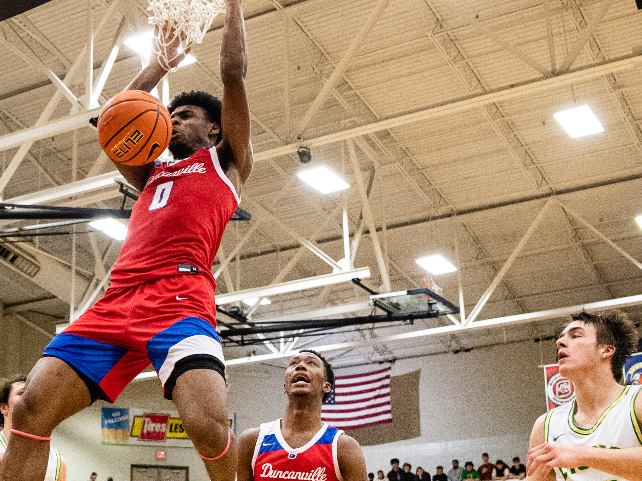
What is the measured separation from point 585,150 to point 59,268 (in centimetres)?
1181

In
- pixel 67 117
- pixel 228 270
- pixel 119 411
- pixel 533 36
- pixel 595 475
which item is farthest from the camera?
pixel 119 411

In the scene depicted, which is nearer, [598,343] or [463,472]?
[598,343]

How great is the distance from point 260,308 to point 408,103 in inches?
424

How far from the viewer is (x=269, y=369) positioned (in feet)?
109

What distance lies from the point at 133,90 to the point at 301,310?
25327mm

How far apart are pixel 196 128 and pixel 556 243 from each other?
74.5 ft

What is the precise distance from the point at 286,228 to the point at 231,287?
11.4 ft

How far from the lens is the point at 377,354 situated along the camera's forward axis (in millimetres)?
32718

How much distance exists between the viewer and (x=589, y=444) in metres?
4.40

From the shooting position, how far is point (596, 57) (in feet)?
62.5

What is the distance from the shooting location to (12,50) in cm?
1664

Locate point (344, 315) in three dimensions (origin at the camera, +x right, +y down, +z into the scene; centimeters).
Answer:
(57, 186, 2637)

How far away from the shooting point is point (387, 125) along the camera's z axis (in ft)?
52.3

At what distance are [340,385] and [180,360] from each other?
23494 mm

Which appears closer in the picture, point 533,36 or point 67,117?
point 67,117

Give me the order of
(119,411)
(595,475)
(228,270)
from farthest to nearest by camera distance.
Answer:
(119,411)
(228,270)
(595,475)

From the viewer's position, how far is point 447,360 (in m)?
32.3

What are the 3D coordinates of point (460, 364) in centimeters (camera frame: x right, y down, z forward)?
(407, 370, 3209)

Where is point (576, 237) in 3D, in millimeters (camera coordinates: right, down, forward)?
(5838, -19, 25833)

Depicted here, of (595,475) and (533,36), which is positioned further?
(533,36)

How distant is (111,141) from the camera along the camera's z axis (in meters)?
3.89

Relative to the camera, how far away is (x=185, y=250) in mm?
3768
